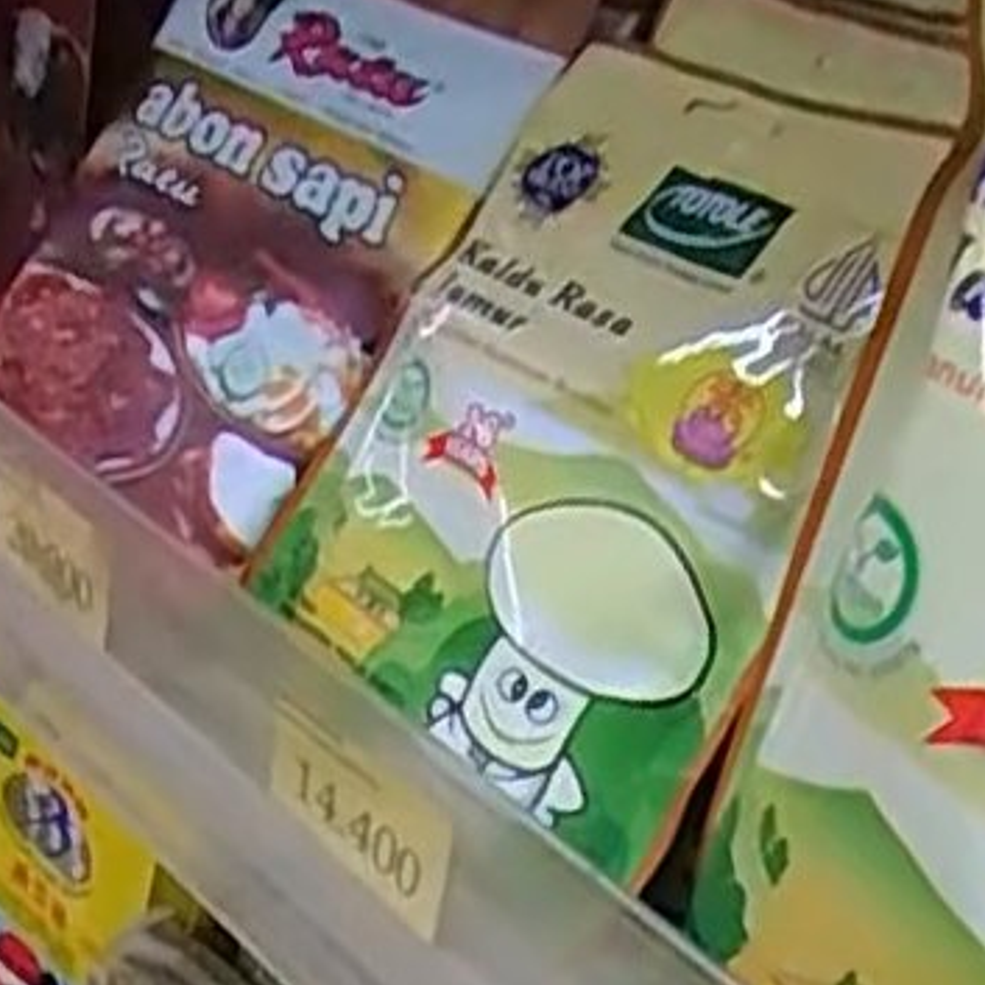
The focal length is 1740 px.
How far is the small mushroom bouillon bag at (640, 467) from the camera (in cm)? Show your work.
Endpoints: (943, 137), (572, 847)
Actual span: about 15.6 cm
Span in pixels = sqrt((943 - 572)^2 + (847 - 137)^2) = 801 px
Distance = focal length * actual span / span in pixels = 1740 * 15.6 / 801 = 33.9 cm
